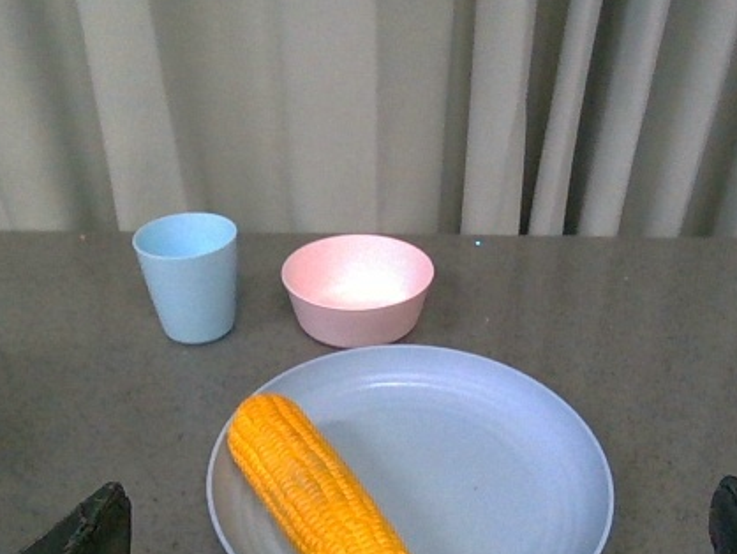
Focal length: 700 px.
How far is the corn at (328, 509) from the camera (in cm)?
35.0
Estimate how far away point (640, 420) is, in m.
0.473
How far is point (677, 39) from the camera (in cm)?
61.1
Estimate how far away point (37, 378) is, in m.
0.515
